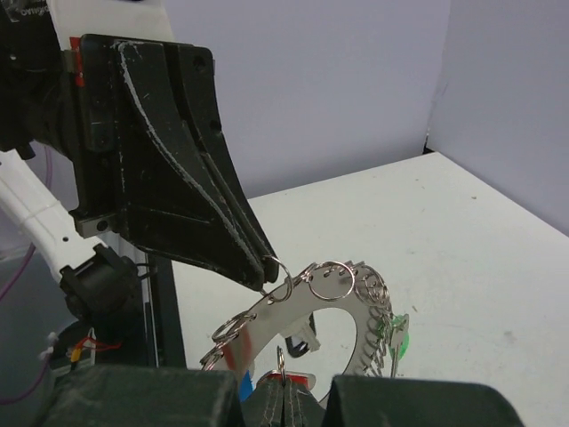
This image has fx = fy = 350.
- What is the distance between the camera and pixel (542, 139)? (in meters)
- 0.658 m
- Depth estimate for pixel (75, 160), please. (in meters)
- 0.166 m
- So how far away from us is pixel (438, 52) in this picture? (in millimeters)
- 814 mm
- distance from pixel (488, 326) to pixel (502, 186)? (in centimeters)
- 39.7 cm
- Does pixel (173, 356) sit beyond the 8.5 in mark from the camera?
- yes
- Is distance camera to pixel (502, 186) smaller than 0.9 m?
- yes
